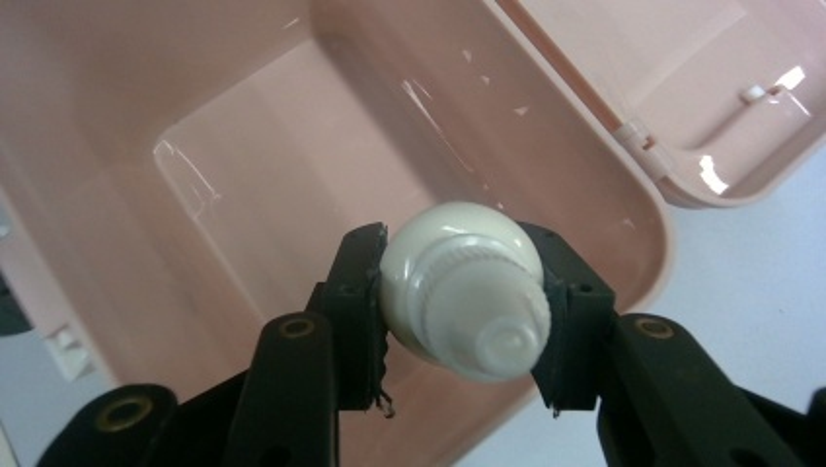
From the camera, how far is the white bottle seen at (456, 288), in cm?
roughly 7.3 cm
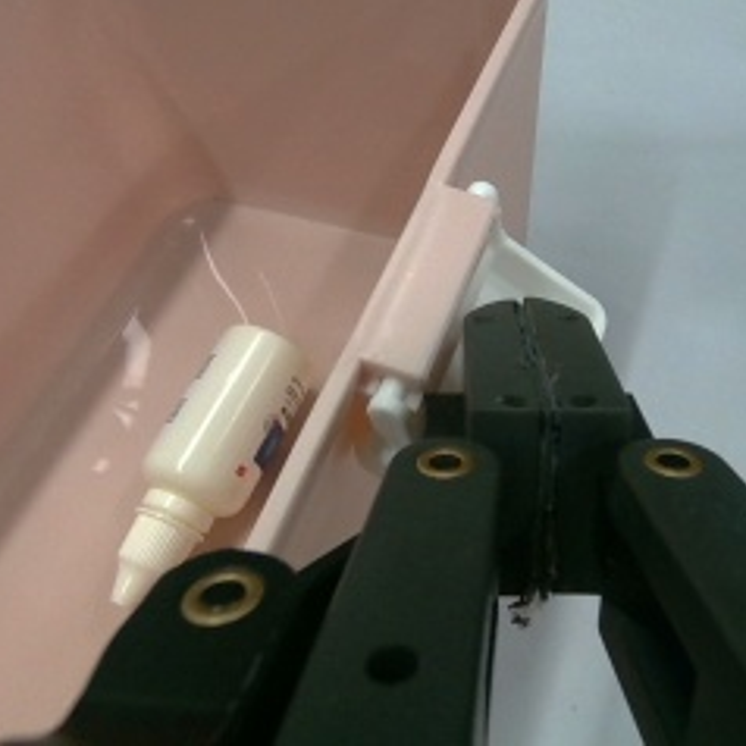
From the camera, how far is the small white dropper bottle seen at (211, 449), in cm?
roughly 18.8 cm
